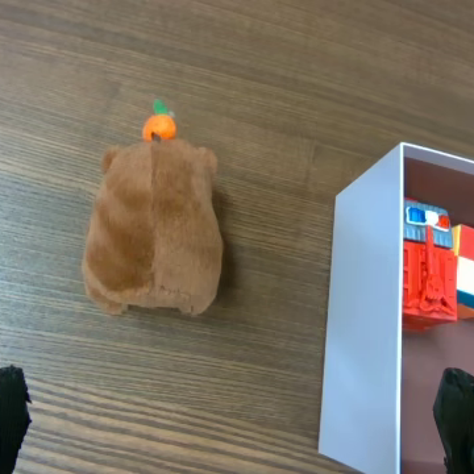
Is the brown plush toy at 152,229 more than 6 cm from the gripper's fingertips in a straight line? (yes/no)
yes

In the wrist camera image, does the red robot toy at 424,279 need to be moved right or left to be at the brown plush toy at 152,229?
left

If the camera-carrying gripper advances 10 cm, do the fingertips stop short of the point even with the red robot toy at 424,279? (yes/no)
yes

